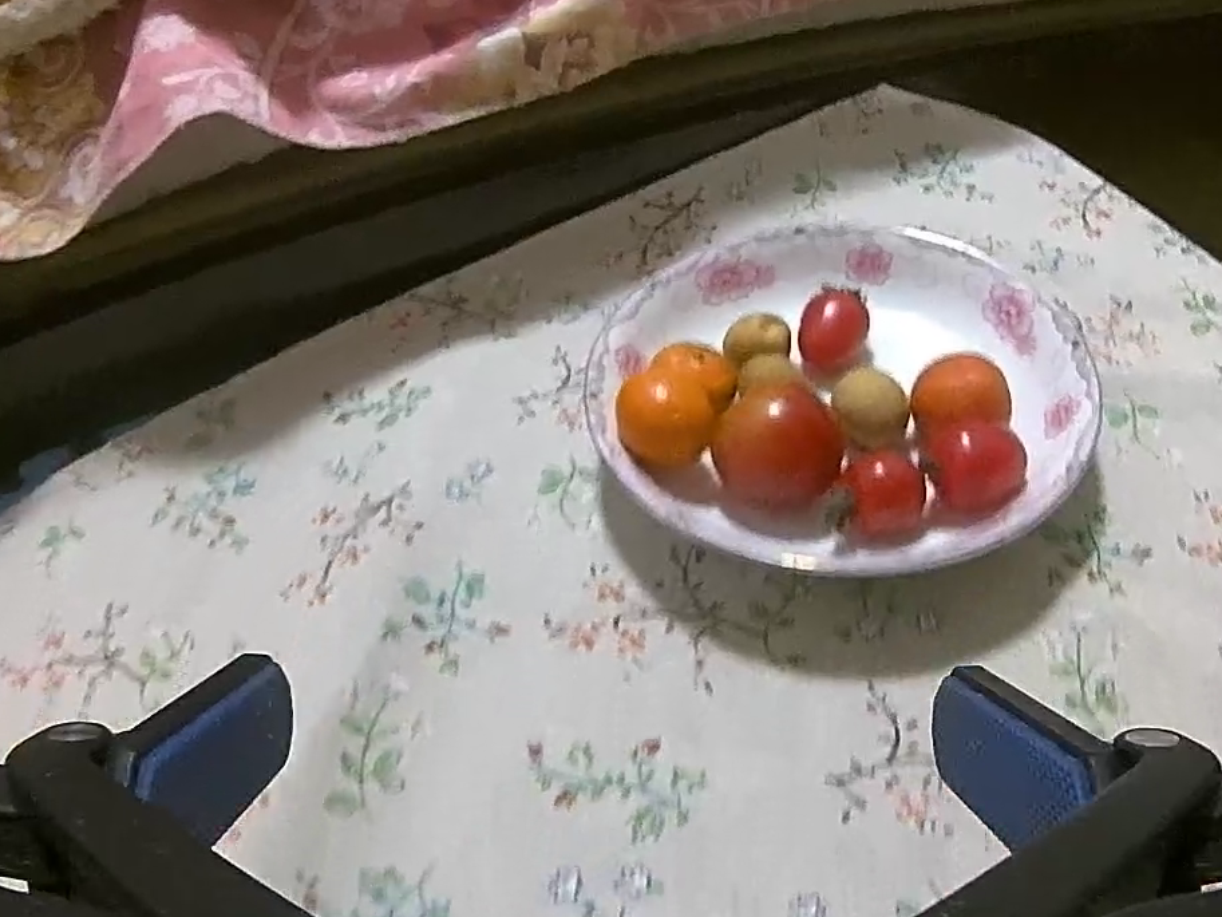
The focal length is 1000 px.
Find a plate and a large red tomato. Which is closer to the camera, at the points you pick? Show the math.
Plate: pixel (937, 297), depth ~ 38.5 cm
Large red tomato: pixel (780, 442), depth ~ 31.0 cm
Comparison: 31.0 < 38.5
Closer to the camera: large red tomato
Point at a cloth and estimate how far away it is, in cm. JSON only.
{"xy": [565, 726], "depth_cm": 28.9}
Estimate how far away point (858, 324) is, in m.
0.37
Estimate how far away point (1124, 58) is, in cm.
54.4
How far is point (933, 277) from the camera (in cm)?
38.7
